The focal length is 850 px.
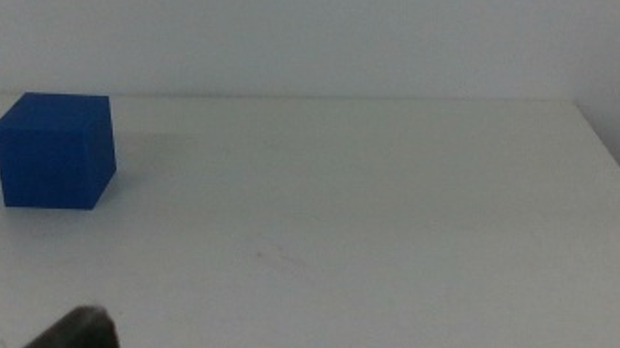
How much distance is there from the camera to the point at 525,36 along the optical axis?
64.1cm

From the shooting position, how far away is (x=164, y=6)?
631mm

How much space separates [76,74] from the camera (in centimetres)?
65.7

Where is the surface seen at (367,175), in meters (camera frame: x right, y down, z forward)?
(0.037, 0.001, 0.546)

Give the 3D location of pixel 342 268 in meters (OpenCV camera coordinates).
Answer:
(0.017, 0.050, 0.451)

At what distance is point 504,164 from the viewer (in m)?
0.563

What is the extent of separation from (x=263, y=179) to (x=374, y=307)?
0.148m

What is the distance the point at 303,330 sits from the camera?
1.320ft

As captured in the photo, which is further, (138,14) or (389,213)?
(138,14)

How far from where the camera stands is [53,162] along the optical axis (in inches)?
19.17

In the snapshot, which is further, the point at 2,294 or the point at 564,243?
the point at 564,243

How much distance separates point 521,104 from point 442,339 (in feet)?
1.025

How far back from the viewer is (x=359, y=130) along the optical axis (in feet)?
2.004

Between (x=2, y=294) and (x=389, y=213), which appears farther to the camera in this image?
(x=389, y=213)

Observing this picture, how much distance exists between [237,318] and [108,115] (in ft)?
0.583

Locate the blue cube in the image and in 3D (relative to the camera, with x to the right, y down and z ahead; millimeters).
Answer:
(57,151), at (-143, -13, 483)

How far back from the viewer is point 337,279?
442 mm

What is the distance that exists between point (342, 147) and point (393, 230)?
11.4 centimetres
